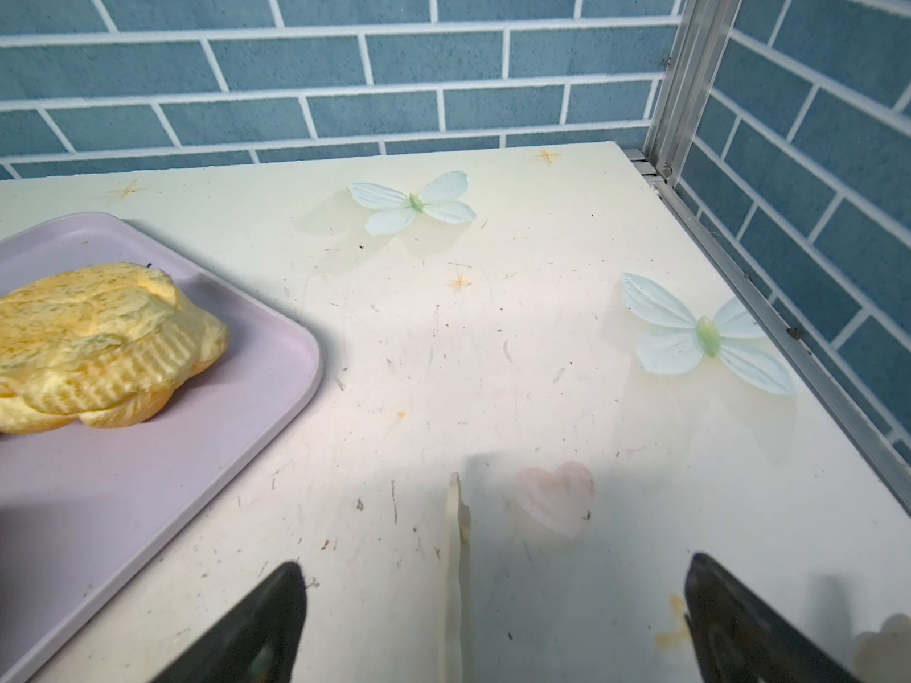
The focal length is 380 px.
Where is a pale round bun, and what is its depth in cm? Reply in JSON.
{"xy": [87, 343], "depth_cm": 15.3}
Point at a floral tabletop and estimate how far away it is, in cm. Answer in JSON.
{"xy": [524, 354], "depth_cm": 22.6}
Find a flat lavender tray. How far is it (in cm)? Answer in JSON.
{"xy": [81, 502], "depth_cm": 16.6}
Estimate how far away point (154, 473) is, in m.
0.175
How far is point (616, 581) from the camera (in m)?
0.154
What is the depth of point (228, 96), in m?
0.337
